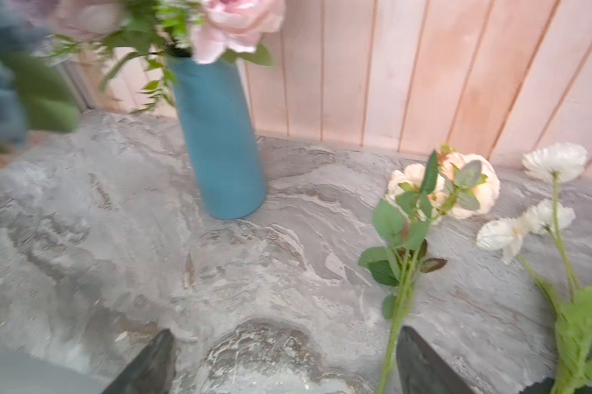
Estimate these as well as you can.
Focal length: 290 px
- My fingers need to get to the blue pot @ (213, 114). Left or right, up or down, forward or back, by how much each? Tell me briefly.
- 72 millimeters to the left, 7 millimeters up and 246 millimeters forward in the gripper frame.
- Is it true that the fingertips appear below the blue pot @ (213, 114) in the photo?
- Yes.
